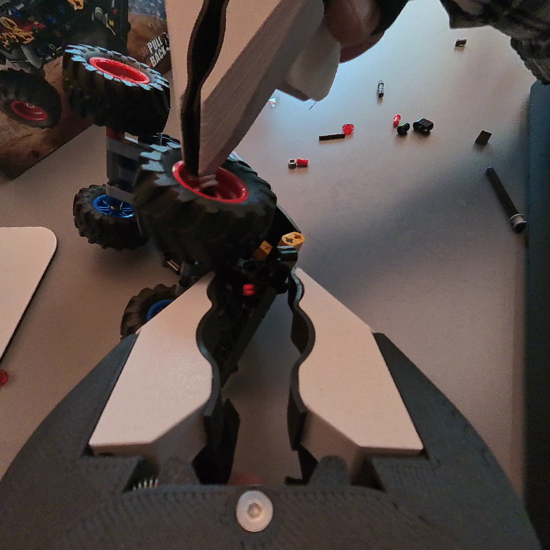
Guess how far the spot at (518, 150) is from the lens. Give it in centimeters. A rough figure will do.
27
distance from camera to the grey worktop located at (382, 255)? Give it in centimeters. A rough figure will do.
22
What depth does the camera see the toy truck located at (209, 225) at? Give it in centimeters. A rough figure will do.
10
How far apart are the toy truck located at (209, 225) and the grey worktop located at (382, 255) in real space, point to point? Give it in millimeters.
154
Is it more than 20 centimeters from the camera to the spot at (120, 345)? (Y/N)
N
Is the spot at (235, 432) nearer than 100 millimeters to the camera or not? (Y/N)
N
